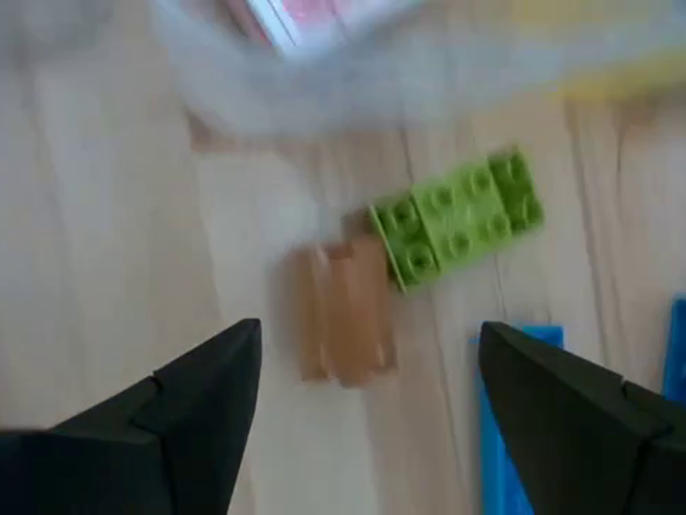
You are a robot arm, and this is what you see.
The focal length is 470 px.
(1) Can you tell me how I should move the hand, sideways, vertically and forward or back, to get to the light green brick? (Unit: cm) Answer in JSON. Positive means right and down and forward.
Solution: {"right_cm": 3.4, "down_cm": -1.2, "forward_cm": 6.3}
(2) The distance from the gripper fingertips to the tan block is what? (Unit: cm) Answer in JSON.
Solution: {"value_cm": 3.4}
